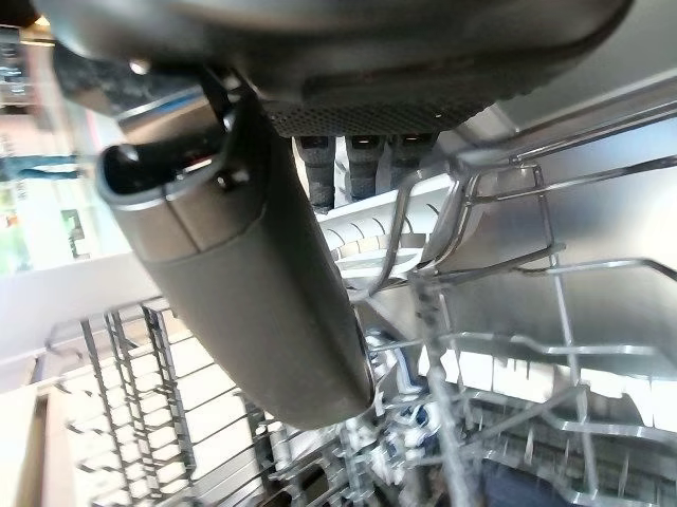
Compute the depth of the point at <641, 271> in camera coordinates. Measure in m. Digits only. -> 0.177
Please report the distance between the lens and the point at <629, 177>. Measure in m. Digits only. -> 0.163
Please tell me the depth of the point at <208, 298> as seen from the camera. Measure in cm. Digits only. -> 6.4
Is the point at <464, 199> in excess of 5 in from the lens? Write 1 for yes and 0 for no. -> 1
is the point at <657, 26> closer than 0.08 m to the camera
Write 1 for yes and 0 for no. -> 0
